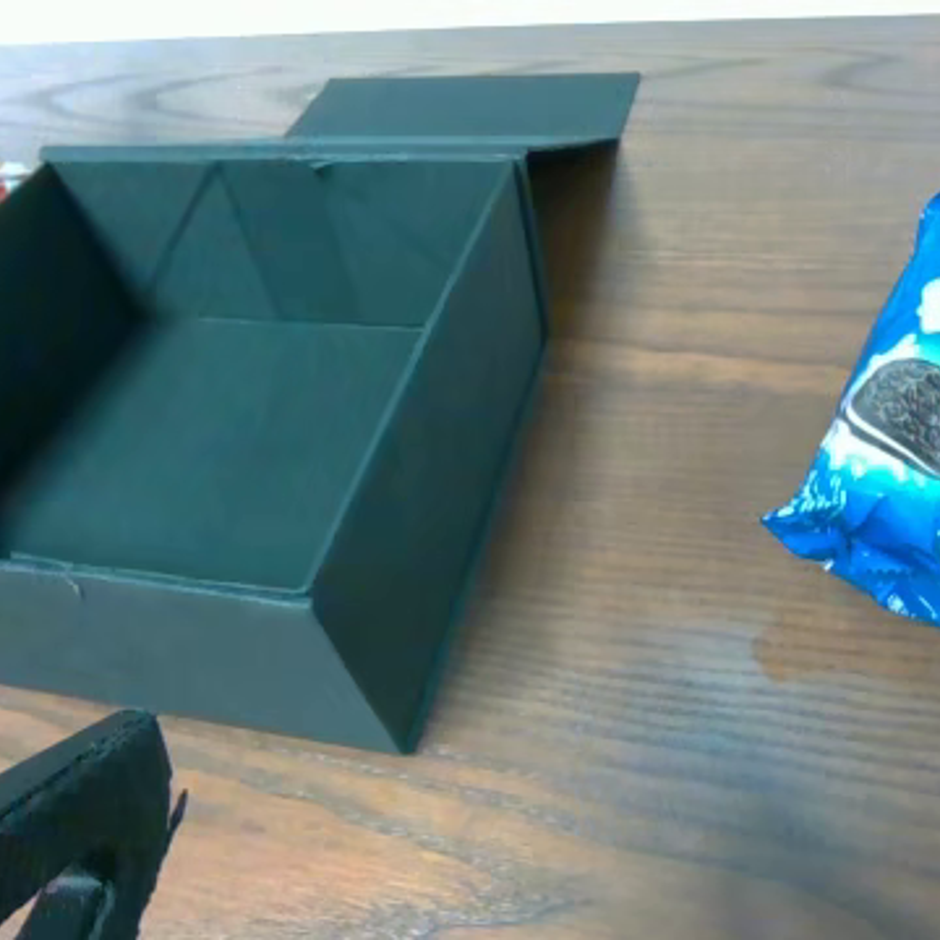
<question>Determine how far the end effector tips are from the box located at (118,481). Round it. Spell it out.</question>
<answer>Eleven inches</answer>
<question>Is the blue Oreo packet located at (873,513) positioned to the left or right of the gripper in this frame?</question>
<answer>Right</answer>
